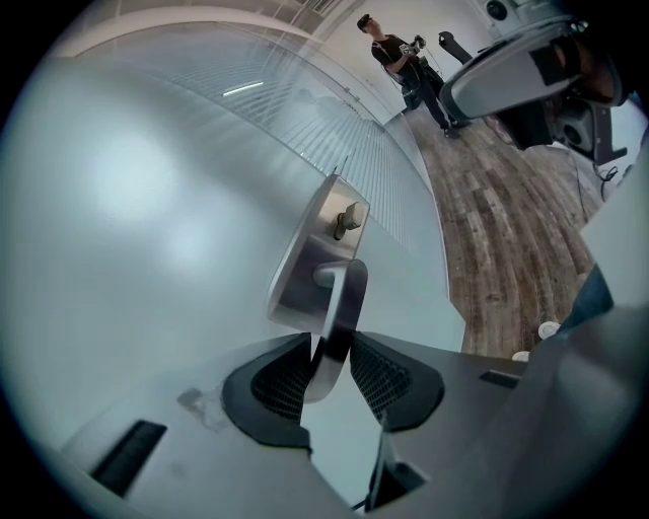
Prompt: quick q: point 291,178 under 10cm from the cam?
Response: No.

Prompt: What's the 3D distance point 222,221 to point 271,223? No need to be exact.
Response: ~8cm.

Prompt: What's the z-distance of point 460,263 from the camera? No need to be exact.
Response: ~83cm.

